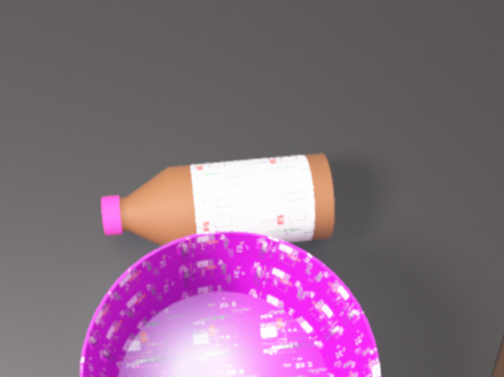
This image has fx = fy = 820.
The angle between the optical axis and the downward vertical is 21 degrees.
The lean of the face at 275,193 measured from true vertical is 80 degrees.
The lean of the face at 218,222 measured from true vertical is 49 degrees.
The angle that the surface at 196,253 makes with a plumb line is 2 degrees.
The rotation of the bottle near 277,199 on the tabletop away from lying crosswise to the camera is 7 degrees.
